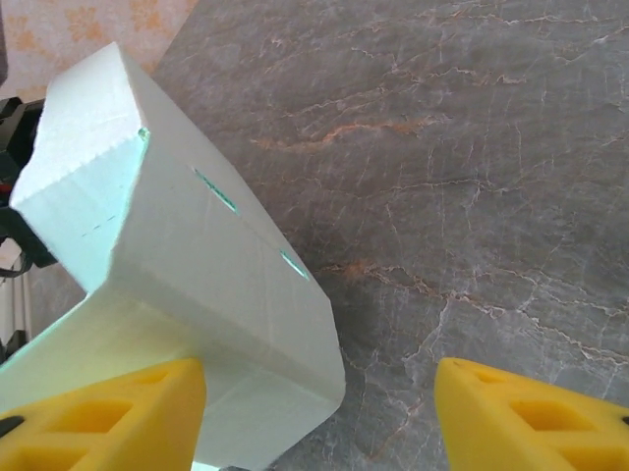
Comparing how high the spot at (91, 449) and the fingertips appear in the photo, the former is lower.
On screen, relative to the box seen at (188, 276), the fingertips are lower.
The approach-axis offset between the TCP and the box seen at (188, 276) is 0.7 centimeters.
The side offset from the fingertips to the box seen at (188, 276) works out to 3.1 centimeters to the left.
